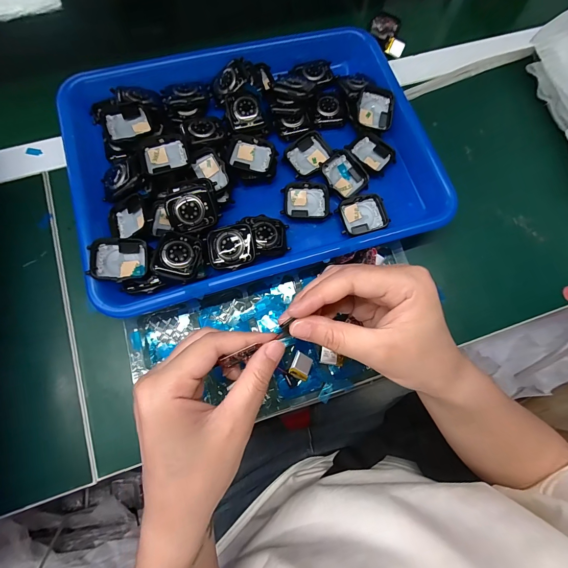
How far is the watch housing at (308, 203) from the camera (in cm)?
29.4
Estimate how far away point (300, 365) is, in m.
0.26
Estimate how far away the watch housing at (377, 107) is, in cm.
31.3
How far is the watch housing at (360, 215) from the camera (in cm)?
29.3
